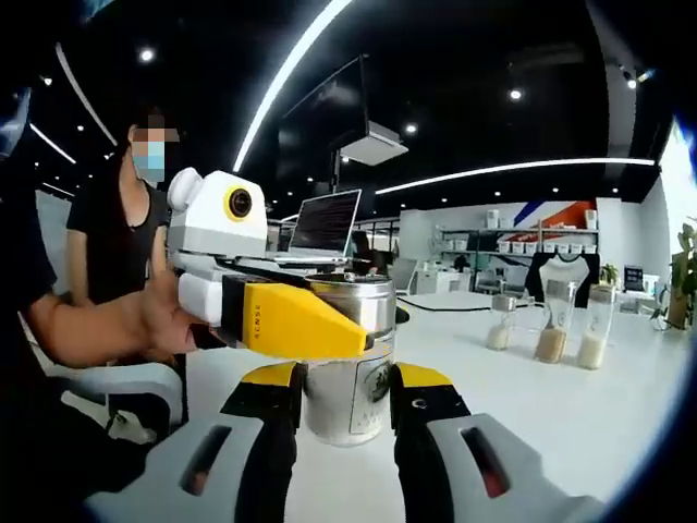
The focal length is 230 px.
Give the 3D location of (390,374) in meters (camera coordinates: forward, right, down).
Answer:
(0.098, 0.021, 0.053)

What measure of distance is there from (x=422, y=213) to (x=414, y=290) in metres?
2.830

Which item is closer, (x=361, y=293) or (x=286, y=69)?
(x=361, y=293)

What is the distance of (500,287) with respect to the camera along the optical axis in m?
3.569

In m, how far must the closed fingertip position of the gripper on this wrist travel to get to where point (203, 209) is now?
0.140

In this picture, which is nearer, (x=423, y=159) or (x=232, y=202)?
(x=232, y=202)

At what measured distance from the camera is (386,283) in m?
0.091

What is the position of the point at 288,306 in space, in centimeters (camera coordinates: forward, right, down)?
(7.6, -1.9, 1.5)

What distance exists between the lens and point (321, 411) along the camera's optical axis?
0.300 feet

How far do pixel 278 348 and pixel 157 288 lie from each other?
0.126m

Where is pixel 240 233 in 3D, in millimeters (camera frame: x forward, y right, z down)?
(158, -78, -21)

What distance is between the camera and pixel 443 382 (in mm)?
79

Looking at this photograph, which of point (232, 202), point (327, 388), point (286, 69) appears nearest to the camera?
point (327, 388)

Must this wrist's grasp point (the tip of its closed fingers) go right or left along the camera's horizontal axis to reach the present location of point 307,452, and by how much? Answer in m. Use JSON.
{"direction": "left", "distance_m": 0.036}

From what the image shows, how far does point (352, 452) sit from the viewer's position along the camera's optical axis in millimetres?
114

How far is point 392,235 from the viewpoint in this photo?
230.22 inches

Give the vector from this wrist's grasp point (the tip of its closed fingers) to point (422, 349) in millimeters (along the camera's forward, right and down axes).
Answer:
(189, 104, 77)

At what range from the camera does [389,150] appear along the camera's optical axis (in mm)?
3080

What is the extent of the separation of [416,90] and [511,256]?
3833mm

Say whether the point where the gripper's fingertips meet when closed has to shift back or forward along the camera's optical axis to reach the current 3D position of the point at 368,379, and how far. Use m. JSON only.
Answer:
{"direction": "back", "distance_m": 0.039}

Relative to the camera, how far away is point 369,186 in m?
2.026

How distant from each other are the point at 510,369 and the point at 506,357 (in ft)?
0.152

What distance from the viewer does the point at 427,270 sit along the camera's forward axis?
144.28 inches

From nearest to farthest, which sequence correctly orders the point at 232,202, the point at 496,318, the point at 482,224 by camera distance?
the point at 232,202
the point at 496,318
the point at 482,224

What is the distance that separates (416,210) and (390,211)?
69.6cm

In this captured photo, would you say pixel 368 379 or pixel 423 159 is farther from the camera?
pixel 423 159

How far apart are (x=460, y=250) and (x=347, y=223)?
500.3cm
